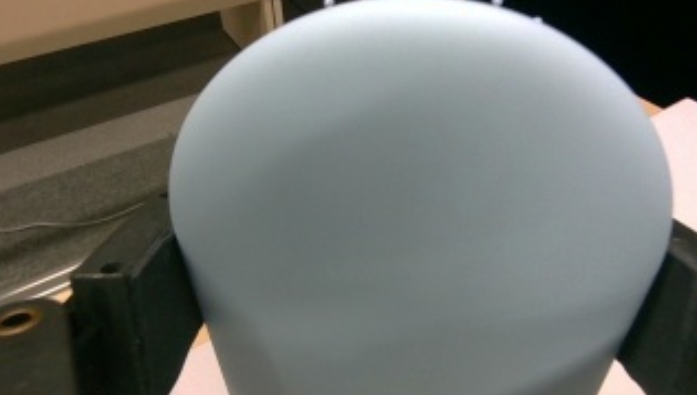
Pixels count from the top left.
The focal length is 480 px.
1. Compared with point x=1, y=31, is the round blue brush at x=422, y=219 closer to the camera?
yep
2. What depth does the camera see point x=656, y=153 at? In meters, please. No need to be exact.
0.07 m
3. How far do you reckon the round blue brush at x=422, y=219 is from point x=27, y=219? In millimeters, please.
1482 mm
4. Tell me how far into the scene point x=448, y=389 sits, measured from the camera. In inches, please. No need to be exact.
3 in
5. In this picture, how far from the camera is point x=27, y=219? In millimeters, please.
1269 mm
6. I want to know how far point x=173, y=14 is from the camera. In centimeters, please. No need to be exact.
136 cm
